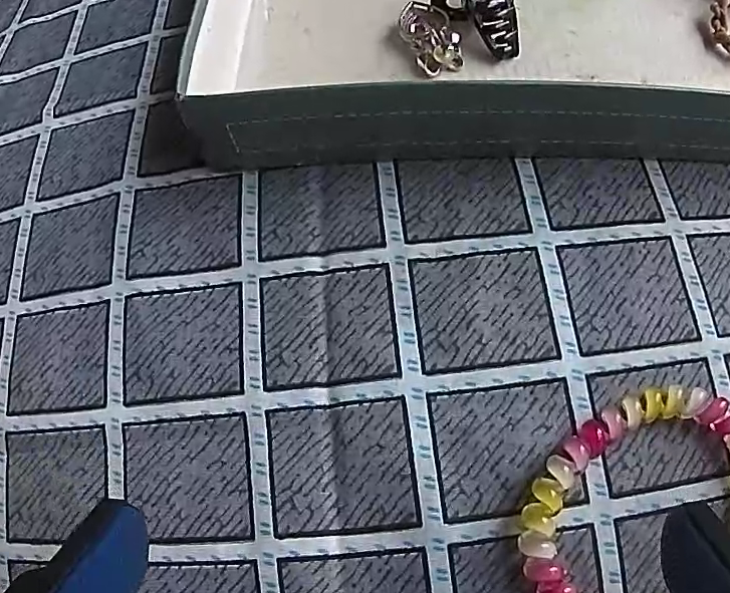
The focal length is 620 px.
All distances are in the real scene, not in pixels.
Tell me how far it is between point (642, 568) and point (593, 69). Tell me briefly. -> About 16.3 cm.
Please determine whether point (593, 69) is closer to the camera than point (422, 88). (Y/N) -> N
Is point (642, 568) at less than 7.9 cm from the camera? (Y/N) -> N
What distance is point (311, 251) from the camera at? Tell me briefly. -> Close to 18.1 cm.
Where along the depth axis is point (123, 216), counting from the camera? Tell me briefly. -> Depth: 19.3 cm.
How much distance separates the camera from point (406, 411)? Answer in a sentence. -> It's 15.8 cm away.
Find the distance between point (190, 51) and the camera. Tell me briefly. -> Estimated at 17.5 cm.
